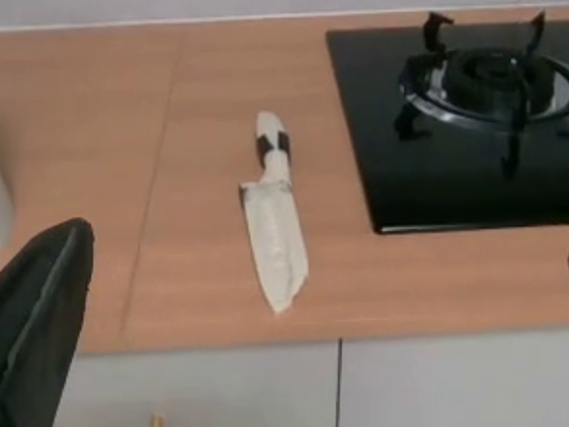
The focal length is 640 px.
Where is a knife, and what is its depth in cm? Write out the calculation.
Location: (276, 228)
Edge pixels: (245, 216), (297, 208)
Size in the image = √((297 − 245)² + (216 − 208)²) = 53 px
True size ≈ 4.4 cm
Depth = focal length × true size / size in the image = 640 × 4.4 / 53 = 53.1 cm
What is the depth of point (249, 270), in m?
0.49
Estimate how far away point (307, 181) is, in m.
0.58
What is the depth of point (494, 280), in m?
0.48
